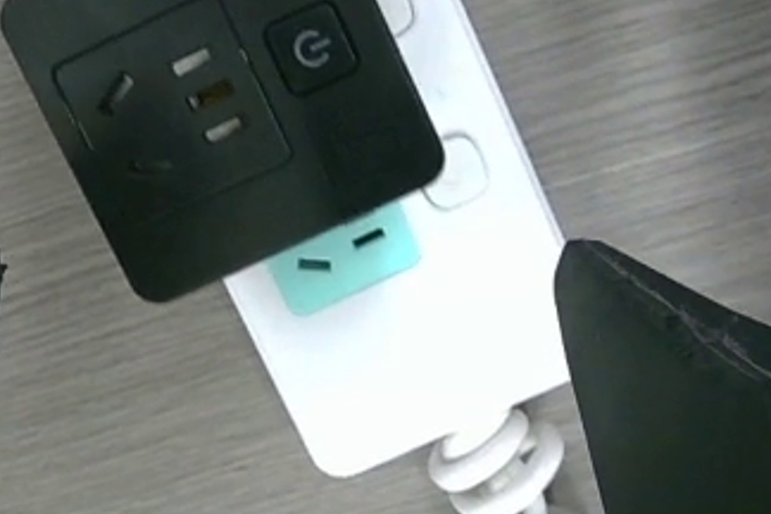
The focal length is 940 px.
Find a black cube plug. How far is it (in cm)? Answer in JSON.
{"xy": [212, 63], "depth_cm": 15.5}
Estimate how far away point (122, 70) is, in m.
0.15
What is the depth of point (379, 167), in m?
0.16
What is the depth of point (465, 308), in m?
0.22
